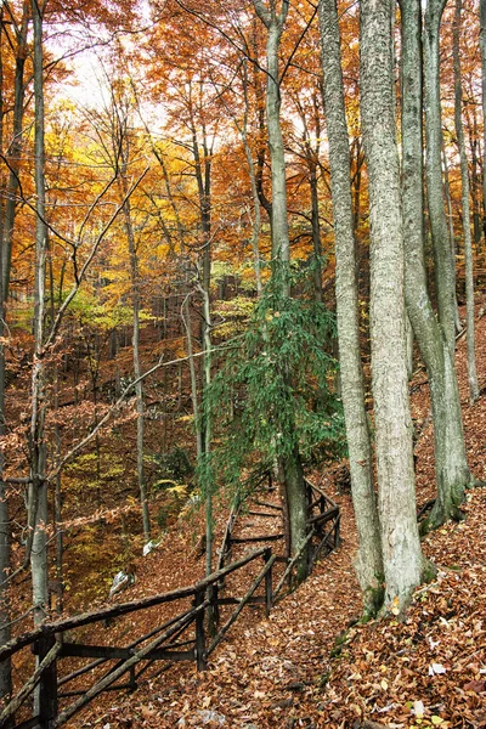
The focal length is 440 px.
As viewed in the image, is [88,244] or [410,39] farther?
[88,244]

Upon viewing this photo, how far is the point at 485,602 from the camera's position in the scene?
3449 mm

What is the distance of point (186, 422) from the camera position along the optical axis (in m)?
19.0

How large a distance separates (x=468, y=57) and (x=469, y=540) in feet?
49.1

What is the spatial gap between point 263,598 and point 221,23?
1114 centimetres

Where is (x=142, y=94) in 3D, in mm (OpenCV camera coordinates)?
(-2599, -7011, 11281)

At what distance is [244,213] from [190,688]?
10952 mm

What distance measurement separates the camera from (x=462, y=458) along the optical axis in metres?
6.22

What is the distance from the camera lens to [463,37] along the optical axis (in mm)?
12734

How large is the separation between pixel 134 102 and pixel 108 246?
12.2 ft

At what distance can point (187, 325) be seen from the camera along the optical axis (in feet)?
33.7

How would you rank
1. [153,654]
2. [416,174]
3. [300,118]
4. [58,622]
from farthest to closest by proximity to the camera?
[300,118] → [416,174] → [153,654] → [58,622]

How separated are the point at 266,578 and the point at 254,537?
2.74 meters

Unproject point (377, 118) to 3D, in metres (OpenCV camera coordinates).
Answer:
(1.30, -2.38, 4.20)

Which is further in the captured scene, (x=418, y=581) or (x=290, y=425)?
(x=290, y=425)

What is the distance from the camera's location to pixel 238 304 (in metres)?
15.5

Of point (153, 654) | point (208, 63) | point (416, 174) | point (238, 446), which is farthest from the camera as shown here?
point (208, 63)

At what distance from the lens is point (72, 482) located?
14.4 m

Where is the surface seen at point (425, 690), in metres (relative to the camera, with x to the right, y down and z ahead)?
(1.20, 2.13, 2.84)

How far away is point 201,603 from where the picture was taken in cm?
518

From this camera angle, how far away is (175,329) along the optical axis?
2434 centimetres

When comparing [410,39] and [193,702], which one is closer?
[193,702]

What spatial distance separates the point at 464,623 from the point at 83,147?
46.9 ft
